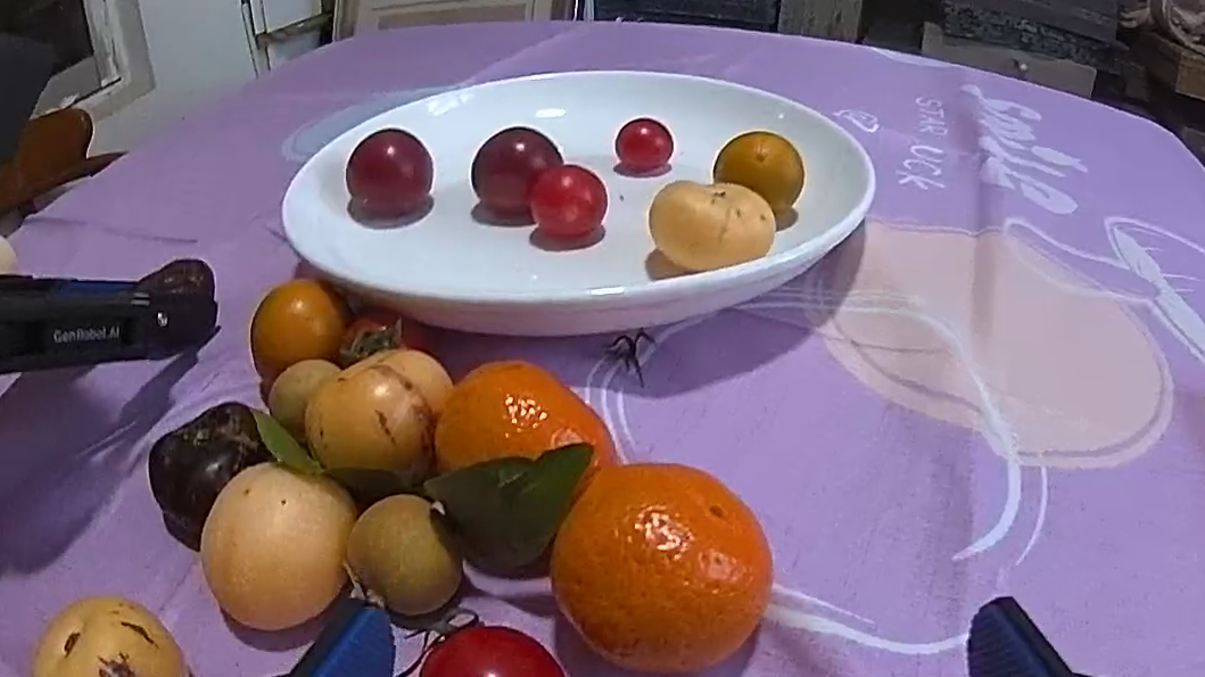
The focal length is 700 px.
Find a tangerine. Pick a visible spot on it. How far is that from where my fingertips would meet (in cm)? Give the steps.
Where the fingertips would meet: pixel (684, 603), depth ≈ 12.9 cm
Tangerine: pixel (661, 563), depth ≈ 13.4 cm
Ahead = object depth - fingertip depth = 13.4 - 12.9 = 0.5 cm
Right of the fingertips ≈ -0.4 cm
Down from the fingertips ≈ -0.7 cm
Distance = sqrt(ahead^2 + right^2 + down^2) = sqrt(0.5^2 + (-0.4)^2 + (-0.7)^2) = 0.9 cm
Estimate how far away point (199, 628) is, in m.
0.152
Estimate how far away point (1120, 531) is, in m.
0.183
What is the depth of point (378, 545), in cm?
15.4
